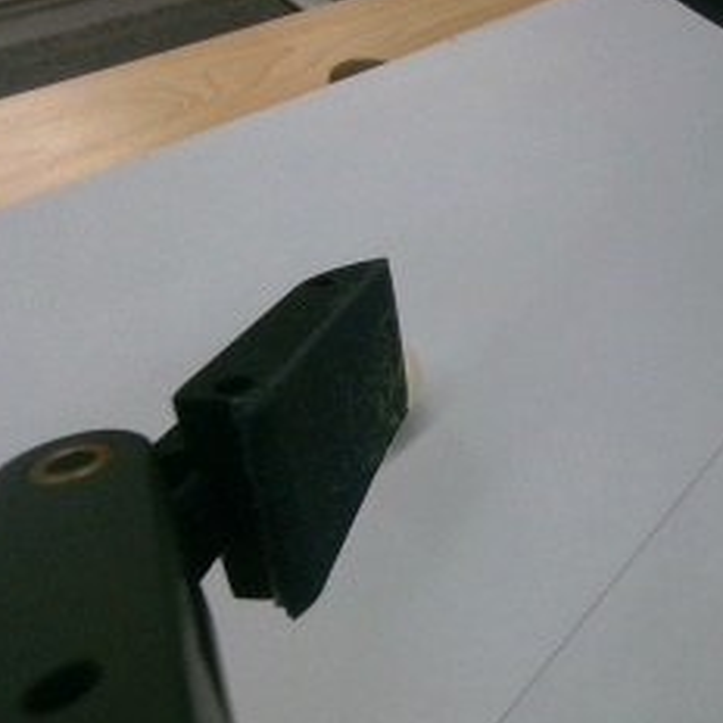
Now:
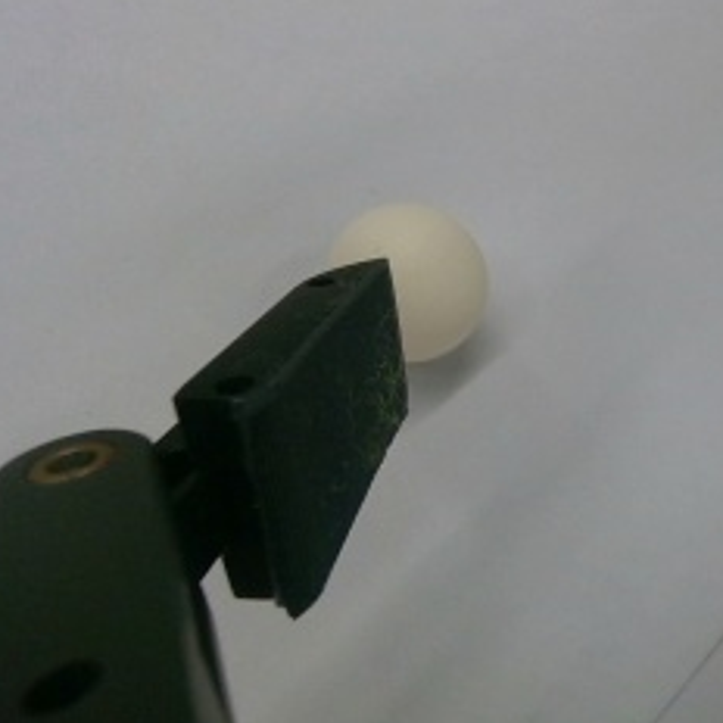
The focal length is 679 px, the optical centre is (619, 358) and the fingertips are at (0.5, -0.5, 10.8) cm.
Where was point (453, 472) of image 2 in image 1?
[402, 507]
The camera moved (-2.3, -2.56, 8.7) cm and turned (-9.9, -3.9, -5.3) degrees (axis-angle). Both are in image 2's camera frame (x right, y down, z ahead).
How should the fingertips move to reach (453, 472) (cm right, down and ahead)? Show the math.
Same point in image 1: (402, 507)
Lens distortion: small
Corrected for the turn = (402, 507) rotated by (9.9, 3.9, 5.3) degrees = (449, 368)
Shift in y = 368 - 472 = -104 px
Pixels from centre = 368 - 358 = 10 px
Depth = (focal length * move down - pixels from centre * move ahead) / shift = (679 * (-2.56) - 10 * 8.7) / (-104) = (-1738.24 - 87) / (-104) = -1825.24 / (-104) = 17.6 cm
Right of the camera = (x - centre x) * depth / focal length = (453 - 619) * 17.6 / 679 = -4.3 cm
Down from the camera = (y - centre y) * depth / focal length = (472 - 358) * 17.6 / 679 = 3.0 cm
From the fingertips = (right, down, depth) - fingertips = (-4.3, 3.0, 17.6) - (0.5, -0.5, 10.8) = (-4.8, 3.5, 6.8) cm
Between the fingers? no
